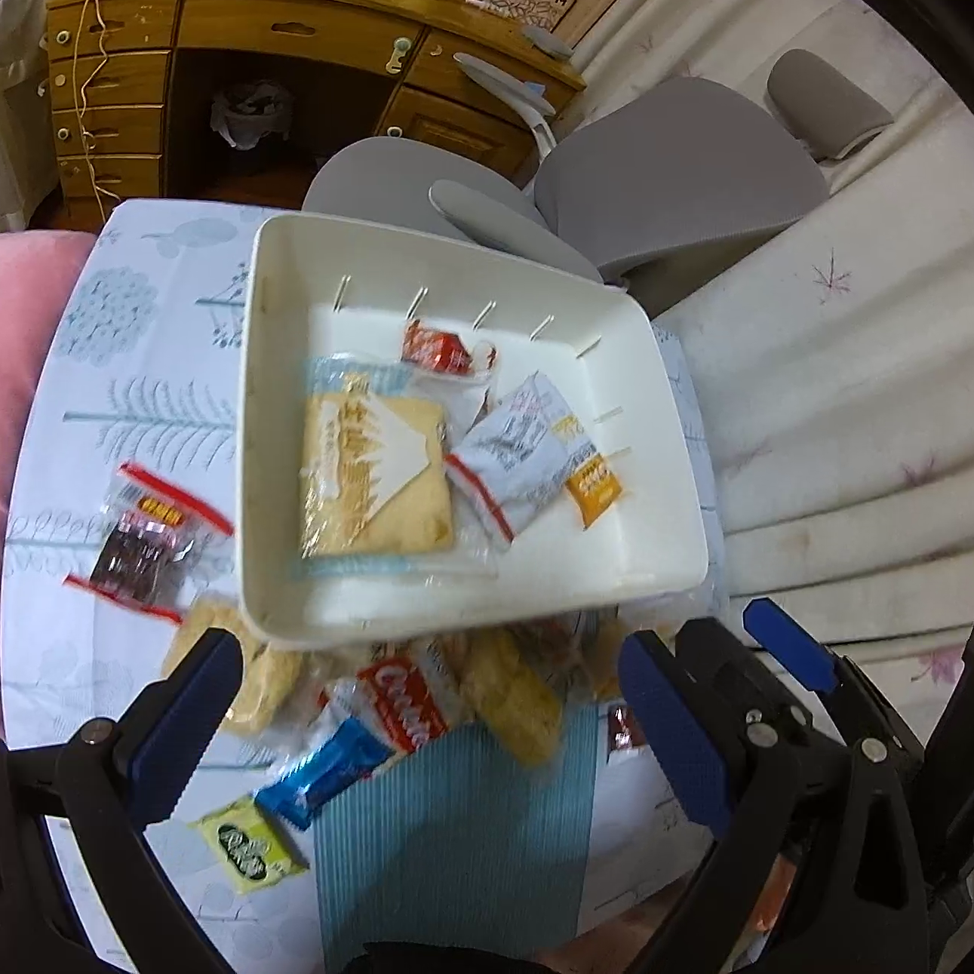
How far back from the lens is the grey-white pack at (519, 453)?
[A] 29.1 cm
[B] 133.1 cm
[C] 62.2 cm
[A] 29.1 cm
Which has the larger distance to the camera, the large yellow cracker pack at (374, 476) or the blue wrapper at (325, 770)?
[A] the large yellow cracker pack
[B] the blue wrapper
[A] the large yellow cracker pack
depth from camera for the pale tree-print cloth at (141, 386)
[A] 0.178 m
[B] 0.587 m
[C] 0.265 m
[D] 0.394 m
[C] 0.265 m
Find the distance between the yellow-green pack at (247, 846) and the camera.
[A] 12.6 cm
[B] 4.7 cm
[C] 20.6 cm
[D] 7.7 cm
[C] 20.6 cm
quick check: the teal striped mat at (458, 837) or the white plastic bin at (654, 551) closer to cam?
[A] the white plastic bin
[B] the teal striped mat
[B] the teal striped mat
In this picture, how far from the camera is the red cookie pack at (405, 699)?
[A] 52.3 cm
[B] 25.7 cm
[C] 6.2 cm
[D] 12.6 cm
[B] 25.7 cm
